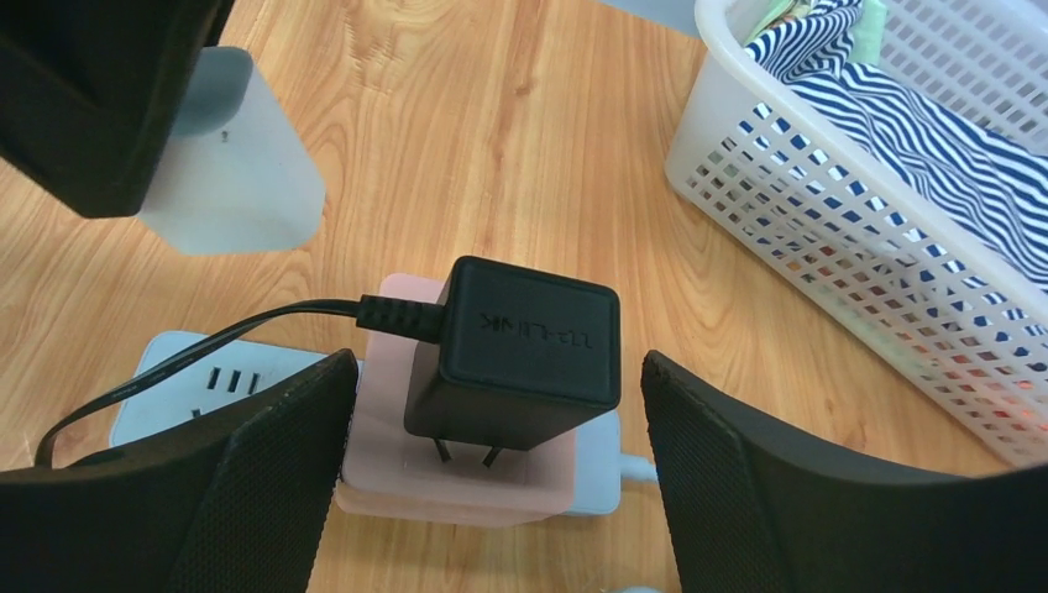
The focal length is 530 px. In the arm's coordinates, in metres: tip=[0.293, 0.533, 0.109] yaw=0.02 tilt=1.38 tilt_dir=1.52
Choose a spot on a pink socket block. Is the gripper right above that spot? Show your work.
Pink socket block: pixel (398, 484)
Going straight down, the gripper lands at: (497, 362)
Offset right in the image: about -0.024 m
Offset up in the image: about -0.035 m
Image right, in the arm's axes = (cos(yaw), sin(yaw)) = (cos(0.02), sin(0.02)) = (1.000, 0.020)
Image up, in the arm's axes = (-sin(yaw), cos(yaw)) = (-0.020, 1.000)
Move = offset right * image right + offset up * image up = -0.024 * (1.000, 0.020) + (-0.035) * (-0.020, 1.000) = (-0.023, -0.035) m
New position = tip + move = (0.293, 0.533) + (-0.023, -0.035) = (0.270, 0.498) m
Distance to move = sqrt((-0.023)^2 + (-0.035)^2) = 0.042 m
Lined up (within 0.02 m)? 0.042 >= 0.02, so no
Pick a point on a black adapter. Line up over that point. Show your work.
Black adapter: pixel (518, 376)
Going straight down, the gripper lands at: (497, 362)
Offset right in the image: about -0.012 m, after correcting for the viewing angle (in raw pixels, the point is right of the landing spot)
Offset up in the image: about -0.023 m
Image right, in the arm's axes = (cos(yaw), sin(yaw)) = (cos(0.02), sin(0.02)) = (1.000, 0.020)
Image up, in the arm's axes = (-sin(yaw), cos(yaw)) = (-0.020, 1.000)
Move = offset right * image right + offset up * image up = -0.012 * (1.000, 0.020) + (-0.023) * (-0.020, 1.000) = (-0.012, -0.023) m
New position = tip + move = (0.293, 0.533) + (-0.012, -0.023) = (0.281, 0.510) m
Distance to move = sqrt((-0.012)^2 + (-0.023)^2) = 0.026 m
Lined up to begin with (within 0.02 m)? 0.026 >= 0.02, so no
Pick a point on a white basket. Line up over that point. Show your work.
White basket: pixel (965, 46)
Going straight down, the gripper lands at: (497, 362)
Offset right in the image: about 0.322 m
Offset up in the image: about 0.268 m
Image right, in the arm's axes = (cos(yaw), sin(yaw)) = (cos(0.02), sin(0.02)) = (1.000, 0.020)
Image up, in the arm's axes = (-sin(yaw), cos(yaw)) = (-0.020, 1.000)
Move = offset right * image right + offset up * image up = 0.322 * (1.000, 0.020) + 0.268 * (-0.020, 1.000) = (0.317, 0.274) m
New position = tip + move = (0.293, 0.533) + (0.317, 0.274) = (0.610, 0.807) m
Distance to move = sqrt(0.317^2 + 0.274^2) = 0.419 m
Lined up to begin with (within 0.02 m)? 0.419 >= 0.02, so no
